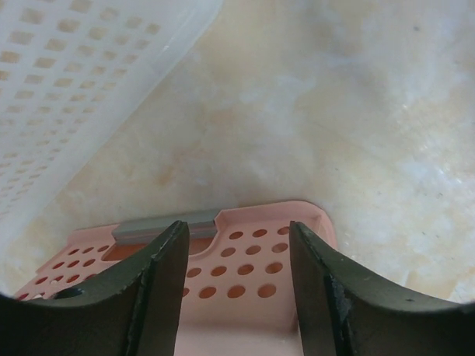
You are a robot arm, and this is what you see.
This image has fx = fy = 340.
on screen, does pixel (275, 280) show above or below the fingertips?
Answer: Pixel (275, 280) appears below the fingertips in the picture.
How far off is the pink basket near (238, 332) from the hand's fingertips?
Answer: That's about 4.2 cm.
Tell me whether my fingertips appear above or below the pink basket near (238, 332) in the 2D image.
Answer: In the 2D image, the fingertips are above the pink basket near (238, 332).
